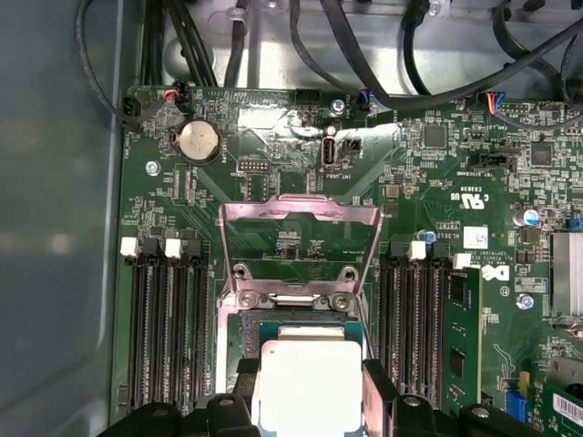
Prompt: Tell me how far into the scene pixel x=152, y=133 sits, measured from the camera. Answer in a sentence.
Response: The range from the camera to pixel x=152, y=133 is 186mm.

Prompt: how far away is pixel x=29, y=206 from pixel x=200, y=110
Answer in a sentence.
Response: The Euclidean distance from pixel x=200, y=110 to pixel x=29, y=206 measures 95mm.

Prompt: I need to know: is the coin battery located at x=198, y=140 over 100mm from the camera?
Response: Yes.

